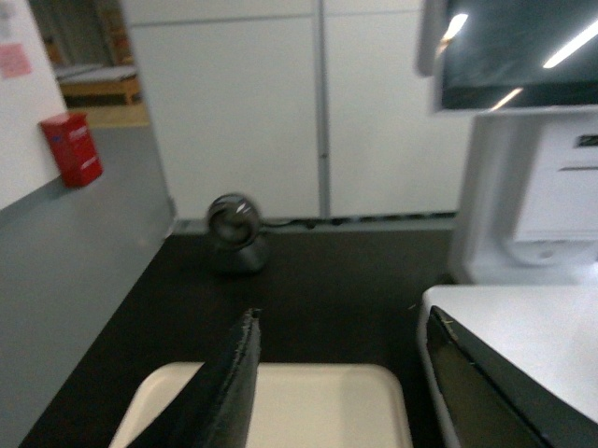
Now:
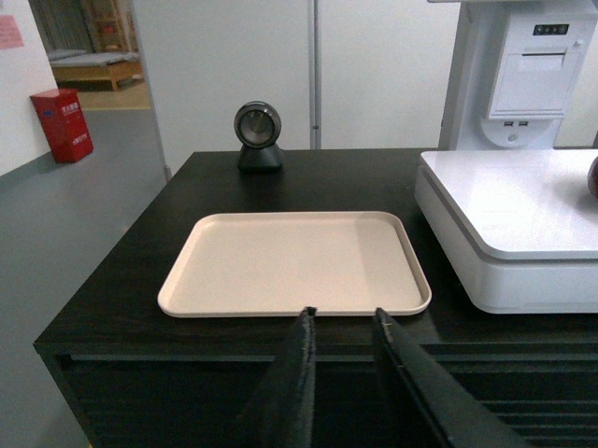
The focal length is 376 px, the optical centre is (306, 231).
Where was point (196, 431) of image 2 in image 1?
out of view
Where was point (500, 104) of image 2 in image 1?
[529, 224]
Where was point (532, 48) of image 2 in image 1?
[575, 161]
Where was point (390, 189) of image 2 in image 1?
[389, 309]
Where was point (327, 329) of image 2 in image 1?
out of view
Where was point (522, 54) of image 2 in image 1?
[561, 169]
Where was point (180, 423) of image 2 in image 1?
out of view
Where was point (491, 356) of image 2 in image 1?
out of view
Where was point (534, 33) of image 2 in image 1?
[579, 145]
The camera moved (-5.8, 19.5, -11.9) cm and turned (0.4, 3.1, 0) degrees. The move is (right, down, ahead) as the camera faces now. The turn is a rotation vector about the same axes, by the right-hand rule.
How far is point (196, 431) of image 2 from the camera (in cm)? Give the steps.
Match in image 1: out of view, so can't triangulate
Depth ≈ 42.6 cm
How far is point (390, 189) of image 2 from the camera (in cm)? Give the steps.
Match in image 1: (389, 309)
Lens distortion: small
Without the rotation = (389, 309) rotated by (-0.4, -3.1, 0) degrees = (368, 311)
Disparity in y = 311 - 189 = 122 px
Pixels from centre = 311 - 231 = 80 px
Depth = (focal length * move down - pixels from centre * move ahead) / disparity = (376 * 19.5 - 80 * (-11.9)) / 122 = (7332 - (-952)) / 122 = 8284 / 122 = 67.9 cm
